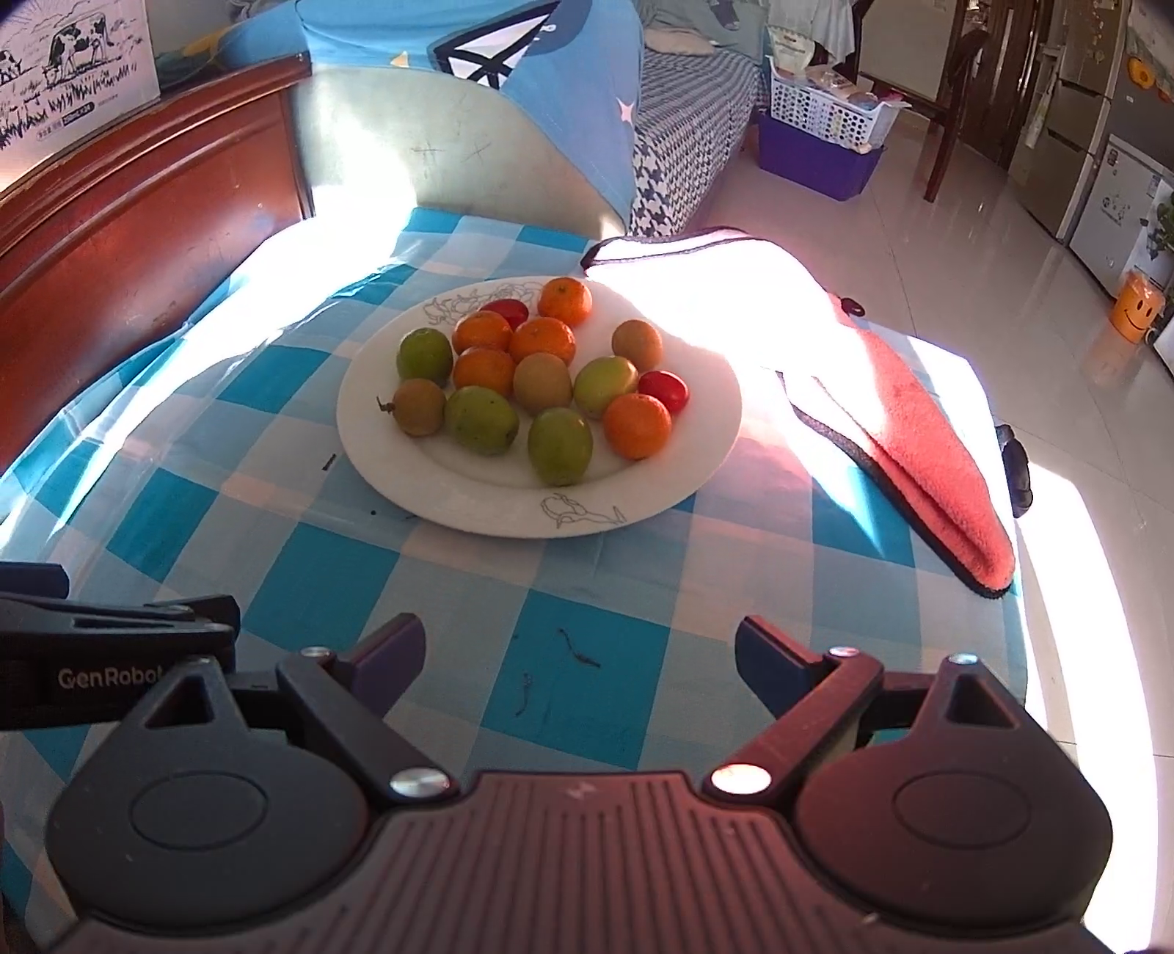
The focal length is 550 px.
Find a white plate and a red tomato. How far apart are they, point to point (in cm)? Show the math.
White plate: pixel (434, 478), depth ≈ 22.9 cm
Red tomato: pixel (662, 385), depth ≈ 25.6 cm
Offset in the image plane ≈ 11.2 cm
Depth offset = 25.6 - 22.9 = 2.7 cm
Straight-line distance = √(offset in the image plane² + depth offset²) = √(11.2² + 2.7²) = 11.5 cm
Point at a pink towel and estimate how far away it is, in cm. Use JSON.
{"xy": [845, 382], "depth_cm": 25.6}
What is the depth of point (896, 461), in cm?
24.1
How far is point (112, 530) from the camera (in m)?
0.215
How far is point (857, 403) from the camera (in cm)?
24.9
